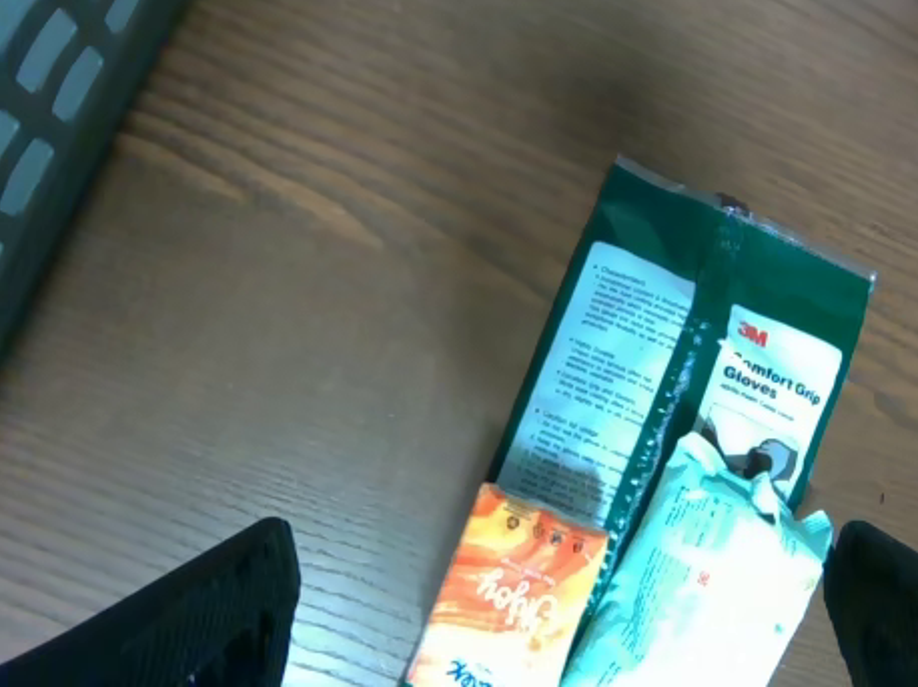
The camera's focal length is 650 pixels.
**Give the distance from the end effector fingertips to the pale green wipes packet at (716, 579).
[A] 17.6 cm
[B] 9.3 cm**
[A] 17.6 cm

**Looking at the image, how far left or right of the fingertips is the orange tissue packet at (510, 605) (centimeters)?**
Left by 1.6 cm

**Along the line the hand is pointing, how far ahead of the fingertips does the orange tissue packet at (510, 605) lie?
[A] 9.3 cm
[B] 18.8 cm**
[A] 9.3 cm

